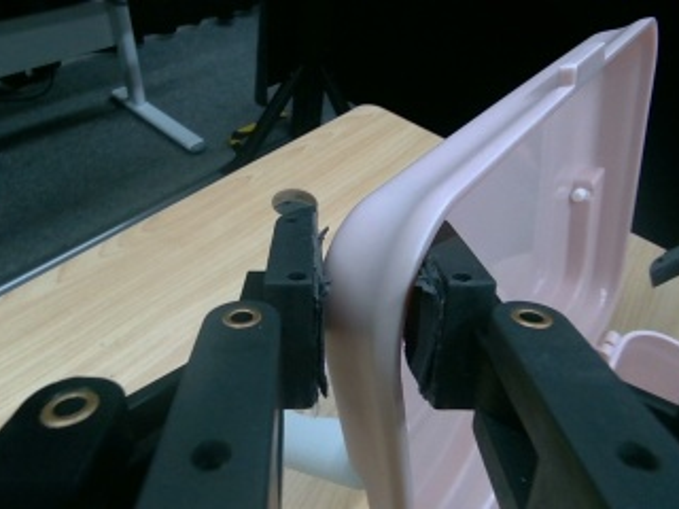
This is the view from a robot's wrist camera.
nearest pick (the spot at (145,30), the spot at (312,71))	spot at (312,71)
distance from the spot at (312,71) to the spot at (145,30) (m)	1.12
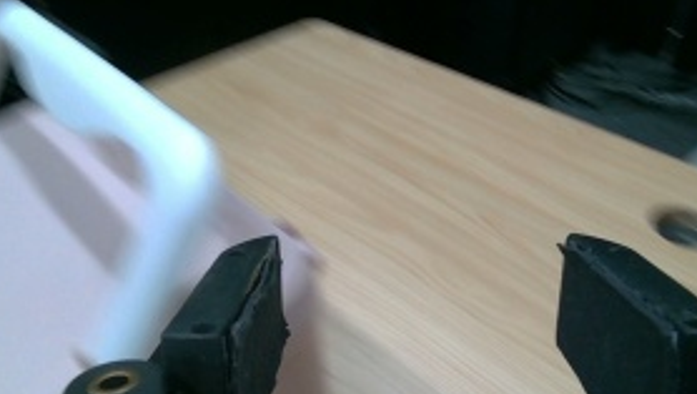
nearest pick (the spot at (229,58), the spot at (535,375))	spot at (535,375)
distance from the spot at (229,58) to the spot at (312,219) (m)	0.34
